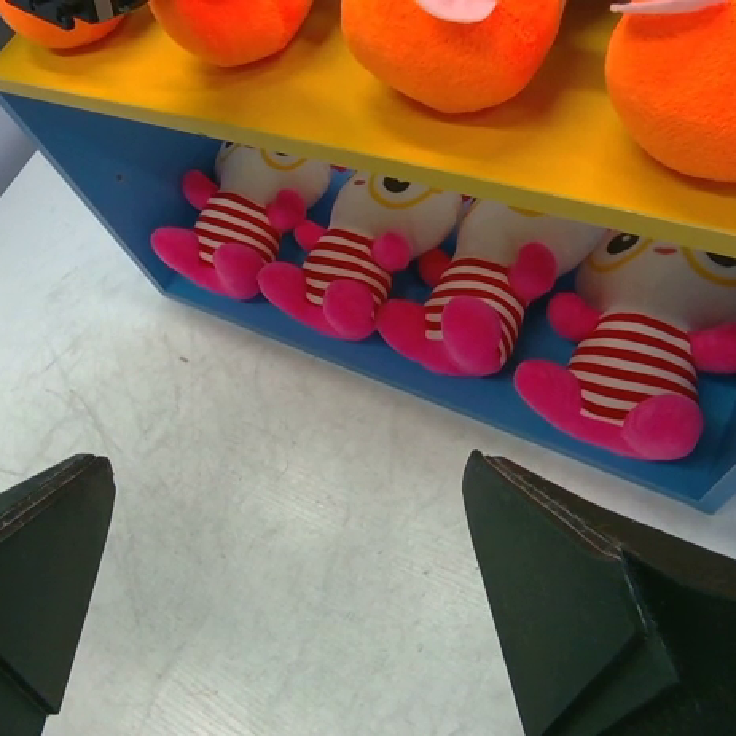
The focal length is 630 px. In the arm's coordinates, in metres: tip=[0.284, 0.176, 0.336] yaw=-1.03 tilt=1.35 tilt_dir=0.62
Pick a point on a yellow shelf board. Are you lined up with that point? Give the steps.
Yellow shelf board: at (552, 152)
Spot straight below the gripper: (435, 615)
Gap right in the picture ≈ 0.089 m
Gap up in the picture ≈ 0.141 m
Picture right, in the arm's axes = (cos(yaw), sin(yaw)) = (cos(-1.03), sin(-1.03)) = (0.515, -0.857)
Picture up, in the arm's axes = (-sin(yaw), cos(yaw)) = (0.857, 0.515)
Move = gap right × picture right + gap up × picture up = 0.089 × (0.515, -0.857) + 0.141 × (0.857, 0.515) = (0.167, -0.004) m
New position = tip + move = (0.284, 0.176) + (0.167, -0.004) = (0.451, 0.172) m
Distance to move = √(0.167² + (-0.004)²) = 0.167 m
Lined up (within 0.02 m)? 0.167 ≥ 0.02, so no
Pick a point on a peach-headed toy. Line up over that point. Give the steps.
Peach-headed toy: at (265, 190)
Spot straight below the gripper: (435, 615)
Gap right in the picture ≈ -0.105 m
Gap up in the picture ≈ 0.350 m
Picture right, in the arm's axes = (cos(yaw), sin(yaw)) = (cos(-1.03), sin(-1.03)) = (0.515, -0.857)
Picture up, in the arm's axes = (-sin(yaw), cos(yaw)) = (0.857, 0.515)
Move = gap right × picture right + gap up × picture up = -0.105 × (0.515, -0.857) + 0.350 × (0.857, 0.515) = (0.246, 0.270) m
New position = tip + move = (0.284, 0.176) + (0.246, 0.270) = (0.530, 0.446) m
Distance to move = √(0.246² + 0.270²) = 0.365 m
Lined up before moving (within 0.02 m)? 0.365 ≥ 0.02, so no
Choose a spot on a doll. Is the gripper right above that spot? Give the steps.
Doll: at (703, 72)
Spot straight below the gripper: (435, 615)
Gap right in the picture ≈ 0.123 m
Gap up in the picture ≈ 0.109 m
Picture right, in the arm's axes = (cos(yaw), sin(yaw)) = (cos(-1.03), sin(-1.03)) = (0.515, -0.857)
Picture up, in the arm's axes = (-sin(yaw), cos(yaw)) = (0.857, 0.515)
Move = gap right × picture right + gap up × picture up = 0.123 × (0.515, -0.857) + 0.109 × (0.857, 0.515) = (0.157, -0.049) m
New position = tip + move = (0.284, 0.176) + (0.157, -0.049) = (0.441, 0.127) m
Distance to move = √(0.157² + (-0.049)²) = 0.164 m
Lined up (within 0.02 m)? 0.164 ≥ 0.02, so no
